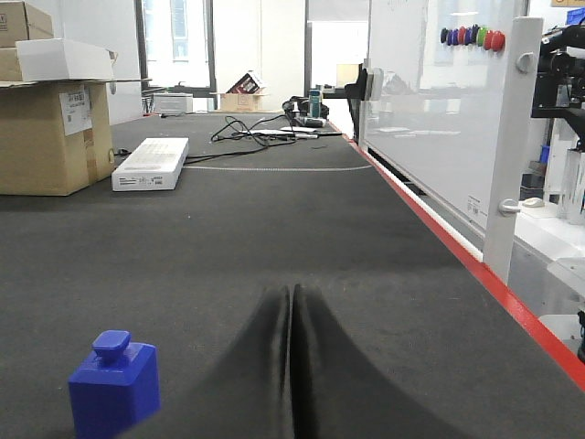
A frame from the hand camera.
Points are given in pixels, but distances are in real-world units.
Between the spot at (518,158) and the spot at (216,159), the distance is 1.01 meters.
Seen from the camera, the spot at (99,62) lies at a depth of 1.02 meters.
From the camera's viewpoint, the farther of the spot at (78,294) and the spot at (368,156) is the spot at (368,156).
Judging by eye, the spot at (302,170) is 1.31 meters from the camera.
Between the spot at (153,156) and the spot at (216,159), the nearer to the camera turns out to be the spot at (153,156).
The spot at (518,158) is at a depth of 0.62 meters.
